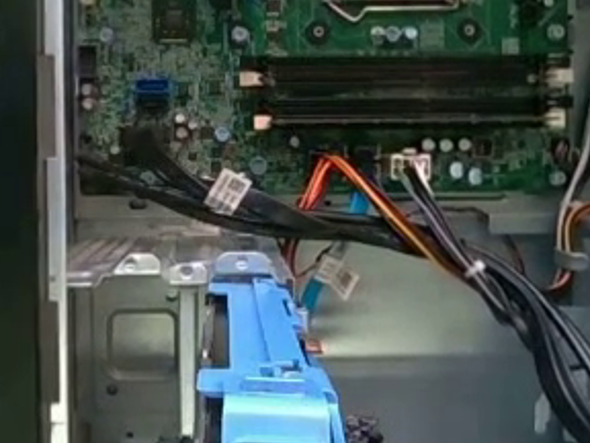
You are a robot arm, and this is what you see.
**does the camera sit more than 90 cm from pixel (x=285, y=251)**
No

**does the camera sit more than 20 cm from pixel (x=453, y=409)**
Yes

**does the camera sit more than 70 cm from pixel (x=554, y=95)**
No

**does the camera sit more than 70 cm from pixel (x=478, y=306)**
No

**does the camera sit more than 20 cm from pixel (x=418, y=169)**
Yes

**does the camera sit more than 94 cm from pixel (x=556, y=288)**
No

